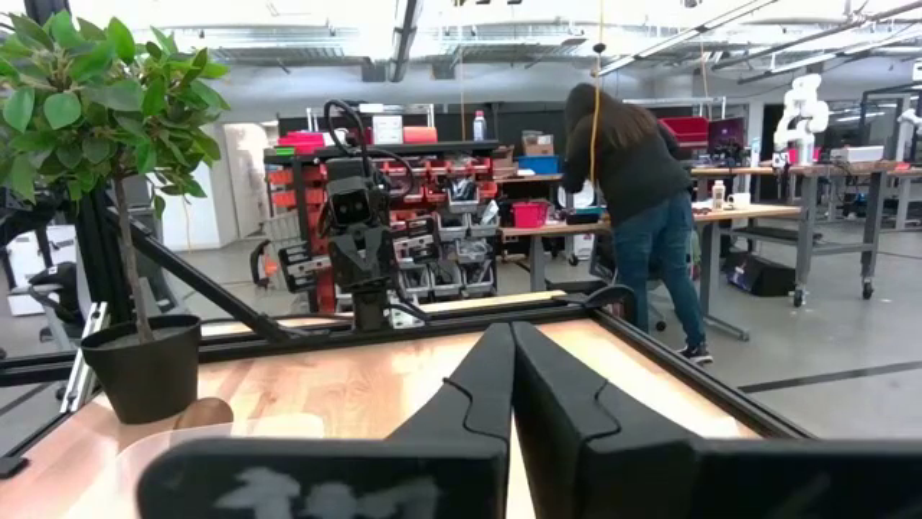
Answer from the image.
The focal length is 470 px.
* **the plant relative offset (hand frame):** Left: 0.309 m, up: 0.042 m, forward: 0.311 m
